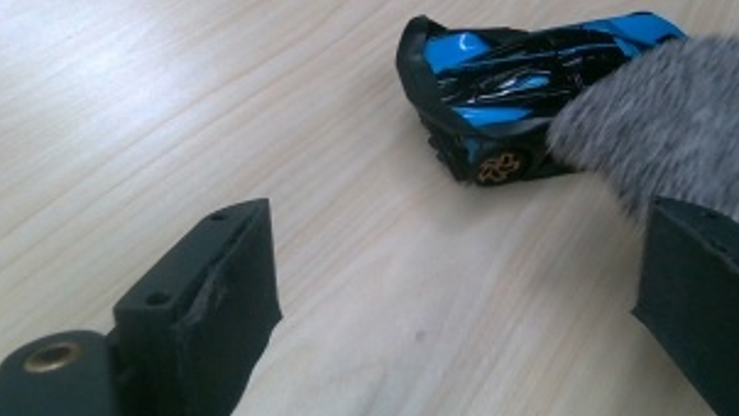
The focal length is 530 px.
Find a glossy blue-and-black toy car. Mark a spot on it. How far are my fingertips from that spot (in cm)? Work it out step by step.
Where the fingertips would meet: at (452, 234), depth ≈ 11.4 cm
Glossy blue-and-black toy car: at (512, 94), depth ≈ 19.8 cm
Ahead = object depth − fingertip depth = 19.8 − 11.4 = 8.4 cm
Right of the fingertips ≈ 3.0 cm
Down from the fingertips ≈ -4.6 cm
Distance = √(ahead² + right² + down²) = √(8.4² + 3.0² + (-4.6)²) = 10.0 cm
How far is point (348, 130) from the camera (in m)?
0.22
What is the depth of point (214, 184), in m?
0.20
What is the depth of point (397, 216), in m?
0.20
